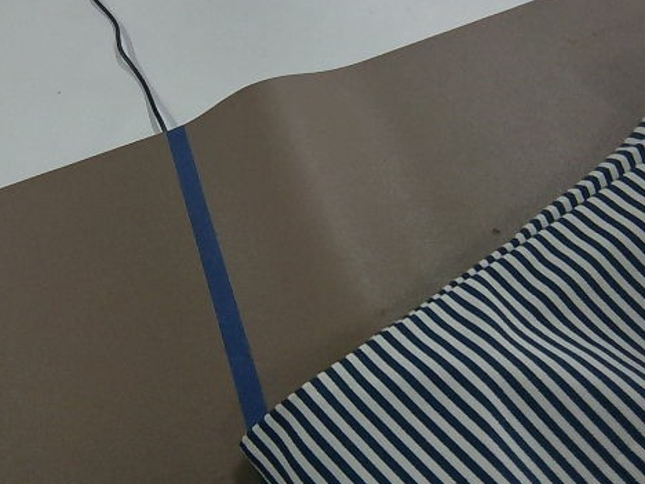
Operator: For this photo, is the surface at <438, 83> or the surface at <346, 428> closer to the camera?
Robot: the surface at <346, 428>
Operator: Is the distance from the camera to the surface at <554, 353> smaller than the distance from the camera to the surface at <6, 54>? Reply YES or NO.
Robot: YES
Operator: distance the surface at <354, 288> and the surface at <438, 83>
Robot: approximately 0.118 metres
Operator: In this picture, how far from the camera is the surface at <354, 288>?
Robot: approximately 0.275 metres
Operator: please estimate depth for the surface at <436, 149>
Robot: approximately 0.303 metres
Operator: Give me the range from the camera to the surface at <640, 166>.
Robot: approximately 0.264 metres
